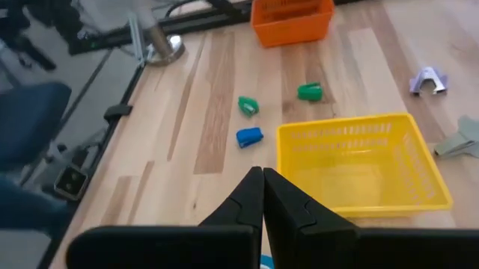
<question>The yellow basket seen at (356, 160) sideways from the fingers: how far? Give it in centimetres.</question>
<answer>right: 14.0 cm</answer>
<question>Quick check: fingertips to the yellow basket seen at (356, 160), along the approach axis, how far? Give it in centimetres.</question>
<answer>18.6 cm</answer>
<question>Along the approach vector, what's the offset from the TCP to the blue stapler seen at (250, 135)? Give it in centimetres.</question>
<answer>23.7 cm</answer>
